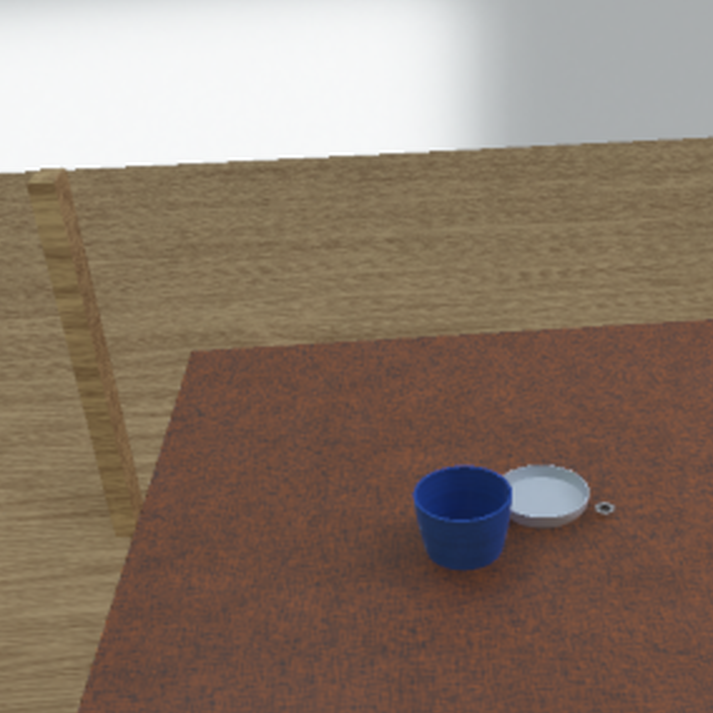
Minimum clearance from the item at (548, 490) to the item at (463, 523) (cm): 2 cm
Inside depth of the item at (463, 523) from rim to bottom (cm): 6 cm
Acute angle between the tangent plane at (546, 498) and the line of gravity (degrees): 90°
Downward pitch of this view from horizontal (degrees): 26°
